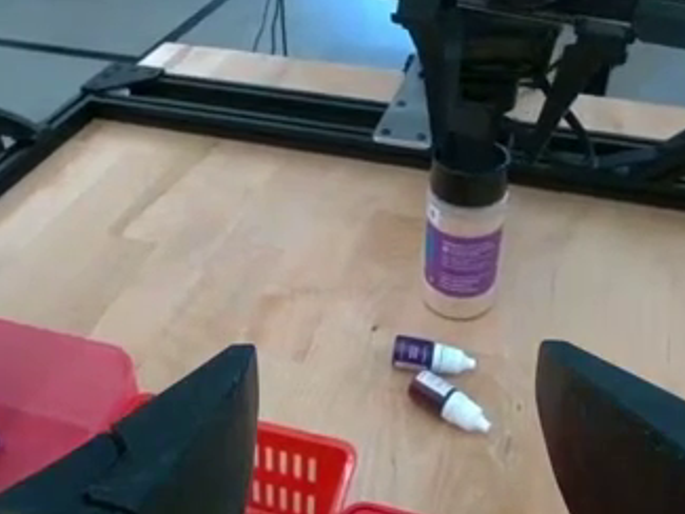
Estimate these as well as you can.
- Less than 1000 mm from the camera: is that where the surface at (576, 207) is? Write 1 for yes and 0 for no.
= 1
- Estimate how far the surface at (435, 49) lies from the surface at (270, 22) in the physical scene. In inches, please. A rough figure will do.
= 110
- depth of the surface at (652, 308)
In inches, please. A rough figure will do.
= 18
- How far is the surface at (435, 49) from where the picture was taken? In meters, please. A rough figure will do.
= 0.36
